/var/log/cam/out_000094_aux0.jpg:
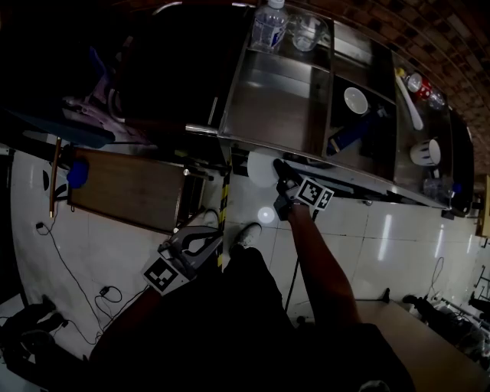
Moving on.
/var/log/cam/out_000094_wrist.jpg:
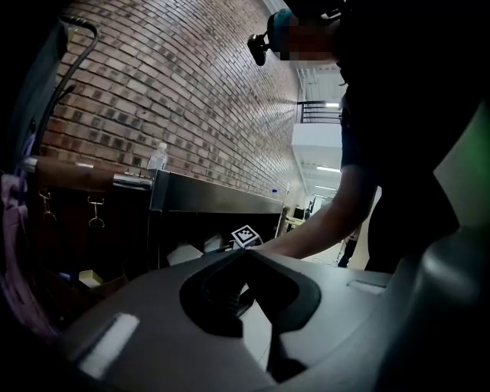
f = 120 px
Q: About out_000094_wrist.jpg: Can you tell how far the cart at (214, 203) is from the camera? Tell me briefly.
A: Its depth is about 0.31m.
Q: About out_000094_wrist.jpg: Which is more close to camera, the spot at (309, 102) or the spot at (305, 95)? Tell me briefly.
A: The spot at (309, 102) sits closer.
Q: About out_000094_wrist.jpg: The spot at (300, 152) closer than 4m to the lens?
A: yes
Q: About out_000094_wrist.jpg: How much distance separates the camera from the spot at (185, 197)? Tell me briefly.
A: 0.24m.
